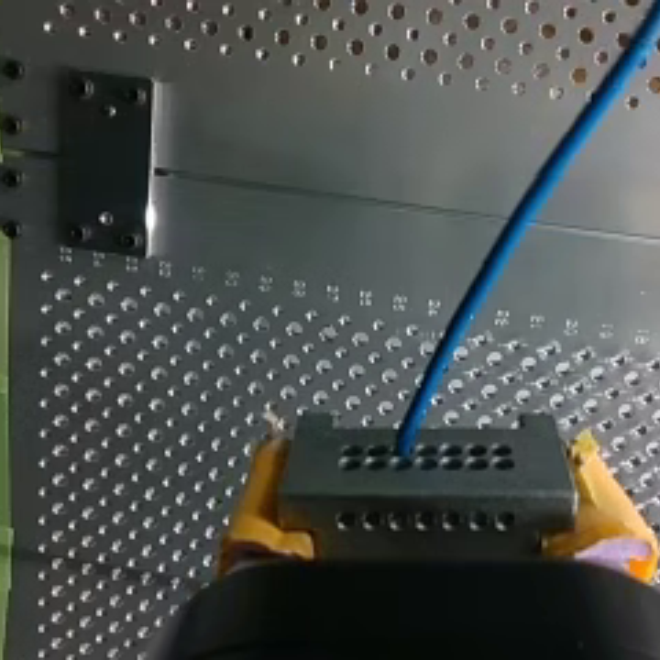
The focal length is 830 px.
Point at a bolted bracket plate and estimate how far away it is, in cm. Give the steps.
Position in the image: (103, 103)
Edge pixels: (105, 75), (105, 251)
Span in pixels = 251 - 75 = 176 px
True span ~ 9.7 cm
Depth = focal length * true span / span in pixels = 830 * 9.7 / 176 = 45.7 cm
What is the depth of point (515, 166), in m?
0.454
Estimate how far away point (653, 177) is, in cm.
44.9
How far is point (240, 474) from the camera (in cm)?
51.6
